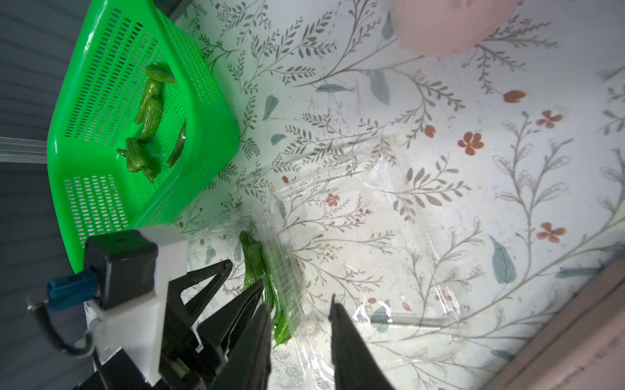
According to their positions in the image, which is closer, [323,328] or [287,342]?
[323,328]

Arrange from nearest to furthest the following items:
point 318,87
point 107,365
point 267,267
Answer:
point 107,365 < point 318,87 < point 267,267

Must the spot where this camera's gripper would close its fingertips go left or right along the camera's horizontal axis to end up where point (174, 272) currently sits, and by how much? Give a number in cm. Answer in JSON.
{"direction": "left", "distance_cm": 8.7}

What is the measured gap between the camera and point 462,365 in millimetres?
188

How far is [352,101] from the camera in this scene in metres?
0.226

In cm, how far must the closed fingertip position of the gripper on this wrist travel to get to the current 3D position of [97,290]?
12.2

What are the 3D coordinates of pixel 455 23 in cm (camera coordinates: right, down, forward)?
(11.7, -11.9, 16.6)

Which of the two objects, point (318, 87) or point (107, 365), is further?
point (318, 87)

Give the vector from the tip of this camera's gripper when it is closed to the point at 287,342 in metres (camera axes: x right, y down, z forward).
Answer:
(-0.020, 0.128, 0.180)

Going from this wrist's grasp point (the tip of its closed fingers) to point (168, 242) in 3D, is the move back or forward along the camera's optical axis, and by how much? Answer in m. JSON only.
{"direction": "forward", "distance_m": 0.046}

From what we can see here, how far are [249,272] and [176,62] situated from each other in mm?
227

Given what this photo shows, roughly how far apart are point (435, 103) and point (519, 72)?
56 millimetres

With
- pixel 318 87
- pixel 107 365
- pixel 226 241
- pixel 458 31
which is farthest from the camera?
pixel 226 241

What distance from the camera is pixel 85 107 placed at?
0.368 meters

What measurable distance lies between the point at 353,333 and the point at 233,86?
0.312 m

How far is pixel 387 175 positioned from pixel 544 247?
12.2 centimetres

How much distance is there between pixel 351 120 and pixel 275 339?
0.201 m

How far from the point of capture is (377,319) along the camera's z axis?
222mm

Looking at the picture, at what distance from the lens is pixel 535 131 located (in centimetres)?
16.2

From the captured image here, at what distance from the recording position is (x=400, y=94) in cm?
20.4

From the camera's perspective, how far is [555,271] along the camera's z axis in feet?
0.521

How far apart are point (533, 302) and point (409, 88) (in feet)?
0.610

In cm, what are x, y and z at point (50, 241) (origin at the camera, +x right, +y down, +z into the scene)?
(-67.9, 12.8, 59.1)

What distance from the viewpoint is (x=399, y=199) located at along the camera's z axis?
0.682ft

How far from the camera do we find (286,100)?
26.3cm

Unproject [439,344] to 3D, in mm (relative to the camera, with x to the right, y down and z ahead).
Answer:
(123, 128, 196)
